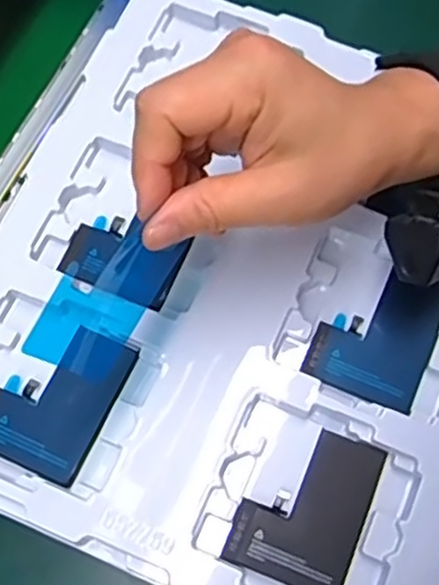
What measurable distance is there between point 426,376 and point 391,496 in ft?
0.21

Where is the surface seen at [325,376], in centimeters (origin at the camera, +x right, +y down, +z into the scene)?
(5.4, 4.3, 34.7)

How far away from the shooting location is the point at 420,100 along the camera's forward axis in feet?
0.97

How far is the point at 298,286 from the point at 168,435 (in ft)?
0.34

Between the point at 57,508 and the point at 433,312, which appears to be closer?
the point at 57,508

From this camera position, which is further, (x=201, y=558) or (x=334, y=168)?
(x=201, y=558)

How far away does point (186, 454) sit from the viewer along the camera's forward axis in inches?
13.03

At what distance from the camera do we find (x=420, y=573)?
1.000 ft

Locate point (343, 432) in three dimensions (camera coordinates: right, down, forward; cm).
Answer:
(6.2, 7.0, 33.8)

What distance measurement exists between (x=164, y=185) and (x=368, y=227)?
5.74 inches

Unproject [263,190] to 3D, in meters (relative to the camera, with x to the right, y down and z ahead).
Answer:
(0.017, -0.039, 0.271)

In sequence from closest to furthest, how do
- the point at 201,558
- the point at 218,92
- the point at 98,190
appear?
the point at 218,92, the point at 201,558, the point at 98,190

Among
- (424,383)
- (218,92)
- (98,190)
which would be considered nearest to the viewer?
(218,92)

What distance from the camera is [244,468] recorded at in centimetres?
33.6

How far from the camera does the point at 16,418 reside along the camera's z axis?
34.3 cm

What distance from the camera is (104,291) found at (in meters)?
0.37

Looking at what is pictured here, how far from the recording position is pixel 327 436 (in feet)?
1.11

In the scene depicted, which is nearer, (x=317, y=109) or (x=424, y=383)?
(x=317, y=109)

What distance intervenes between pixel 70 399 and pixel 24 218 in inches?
3.97

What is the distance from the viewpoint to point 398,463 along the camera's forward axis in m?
0.33

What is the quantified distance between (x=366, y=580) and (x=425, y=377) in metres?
0.10

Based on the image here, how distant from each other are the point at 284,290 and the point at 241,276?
2.4 centimetres

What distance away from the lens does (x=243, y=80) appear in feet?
0.83
